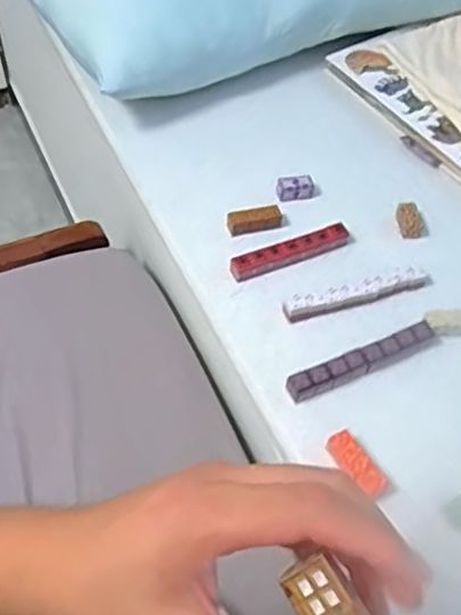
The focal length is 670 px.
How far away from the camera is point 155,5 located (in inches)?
36.27

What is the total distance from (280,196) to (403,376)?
0.928 feet

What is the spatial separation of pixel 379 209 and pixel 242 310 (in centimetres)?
22.9

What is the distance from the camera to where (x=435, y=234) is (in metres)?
0.817

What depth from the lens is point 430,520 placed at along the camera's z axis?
1.944 ft

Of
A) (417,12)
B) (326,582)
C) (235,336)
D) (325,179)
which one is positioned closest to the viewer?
(326,582)

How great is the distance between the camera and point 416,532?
1.922ft

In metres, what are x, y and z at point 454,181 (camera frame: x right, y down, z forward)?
(0.294, -0.165, 0.876)

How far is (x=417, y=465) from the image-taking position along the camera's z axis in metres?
0.624

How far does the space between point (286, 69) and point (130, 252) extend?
0.401 m

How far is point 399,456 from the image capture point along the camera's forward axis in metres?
0.628

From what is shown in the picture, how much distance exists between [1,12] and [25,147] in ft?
1.361

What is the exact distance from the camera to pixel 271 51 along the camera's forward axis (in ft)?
3.211

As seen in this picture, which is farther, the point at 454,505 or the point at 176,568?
the point at 454,505

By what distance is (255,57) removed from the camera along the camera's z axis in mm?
971

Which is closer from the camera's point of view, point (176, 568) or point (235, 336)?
point (176, 568)

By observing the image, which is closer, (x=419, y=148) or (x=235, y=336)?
(x=235, y=336)

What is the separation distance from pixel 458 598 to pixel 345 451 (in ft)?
0.474

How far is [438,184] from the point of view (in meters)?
0.867

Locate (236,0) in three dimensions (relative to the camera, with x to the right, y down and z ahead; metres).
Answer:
(0.009, -0.427, 0.922)

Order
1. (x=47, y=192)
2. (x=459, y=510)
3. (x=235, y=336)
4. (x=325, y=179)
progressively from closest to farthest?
(x=459, y=510) → (x=235, y=336) → (x=325, y=179) → (x=47, y=192)

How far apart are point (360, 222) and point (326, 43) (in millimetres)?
359

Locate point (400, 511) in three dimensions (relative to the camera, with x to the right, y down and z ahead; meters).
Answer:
(0.150, 0.179, 0.599)
